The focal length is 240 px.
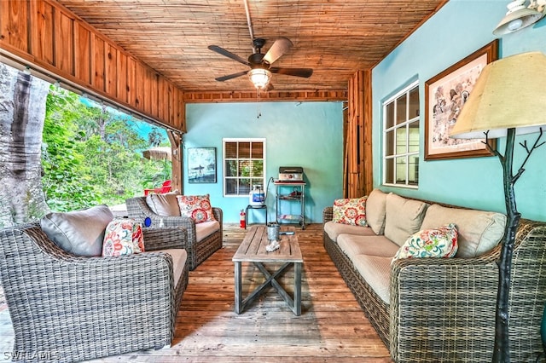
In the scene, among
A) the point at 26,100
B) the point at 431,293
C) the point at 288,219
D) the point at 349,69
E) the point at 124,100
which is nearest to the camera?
the point at 431,293

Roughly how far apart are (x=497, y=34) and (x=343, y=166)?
385 cm

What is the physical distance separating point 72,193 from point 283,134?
398cm

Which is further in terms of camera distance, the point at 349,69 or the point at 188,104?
the point at 188,104

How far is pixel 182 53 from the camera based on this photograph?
3.47 m

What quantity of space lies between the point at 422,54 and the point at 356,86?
160cm

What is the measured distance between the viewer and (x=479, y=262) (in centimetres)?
141

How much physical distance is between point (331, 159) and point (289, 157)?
3.12 feet

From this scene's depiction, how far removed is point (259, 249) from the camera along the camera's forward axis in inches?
87.1

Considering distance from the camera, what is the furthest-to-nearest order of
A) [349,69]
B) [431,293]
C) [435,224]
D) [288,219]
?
[288,219] > [349,69] > [435,224] > [431,293]

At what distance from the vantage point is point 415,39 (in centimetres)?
287

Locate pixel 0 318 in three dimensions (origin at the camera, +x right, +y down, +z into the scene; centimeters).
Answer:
(-219, 110, 194)

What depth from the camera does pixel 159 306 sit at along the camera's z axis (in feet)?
5.20

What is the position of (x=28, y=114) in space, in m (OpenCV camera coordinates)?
(-2.55, -0.70, 2.52)

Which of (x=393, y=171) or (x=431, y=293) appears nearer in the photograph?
(x=431, y=293)

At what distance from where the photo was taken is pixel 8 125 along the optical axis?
2.34m

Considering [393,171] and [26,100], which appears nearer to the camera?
[26,100]

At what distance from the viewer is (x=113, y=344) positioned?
1547 mm

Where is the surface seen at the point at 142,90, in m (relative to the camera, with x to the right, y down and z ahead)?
(-2.05, -1.42, 3.78)

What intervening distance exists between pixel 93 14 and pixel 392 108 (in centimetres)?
394

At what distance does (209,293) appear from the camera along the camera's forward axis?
2365mm

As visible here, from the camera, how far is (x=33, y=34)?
209 cm

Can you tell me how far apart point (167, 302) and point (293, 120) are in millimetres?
4608
